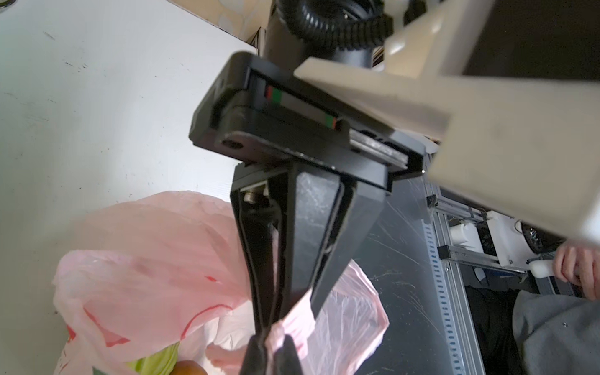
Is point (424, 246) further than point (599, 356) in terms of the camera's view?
No

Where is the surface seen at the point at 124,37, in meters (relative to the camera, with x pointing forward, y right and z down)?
(0.415, -0.275, -0.220)

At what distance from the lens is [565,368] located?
29.88 inches

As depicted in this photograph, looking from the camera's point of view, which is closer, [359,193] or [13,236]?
[359,193]

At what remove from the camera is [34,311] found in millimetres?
253

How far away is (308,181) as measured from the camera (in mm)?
102

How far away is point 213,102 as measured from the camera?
10.3cm

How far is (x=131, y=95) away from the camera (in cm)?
39.0

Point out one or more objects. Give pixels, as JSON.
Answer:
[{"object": "green cabbage", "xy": [153, 365]}]

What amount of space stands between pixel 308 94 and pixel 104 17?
0.480 meters

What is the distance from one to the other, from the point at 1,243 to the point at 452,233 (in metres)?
0.884

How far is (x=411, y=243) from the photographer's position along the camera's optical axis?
664 mm

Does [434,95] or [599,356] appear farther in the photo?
[599,356]

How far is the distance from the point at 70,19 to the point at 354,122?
0.480 m

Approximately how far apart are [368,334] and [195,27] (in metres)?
0.548

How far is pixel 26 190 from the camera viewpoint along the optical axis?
0.280 m

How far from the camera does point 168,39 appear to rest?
0.463m

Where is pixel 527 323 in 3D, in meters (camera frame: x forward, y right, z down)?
(0.824, 0.613, 0.348)
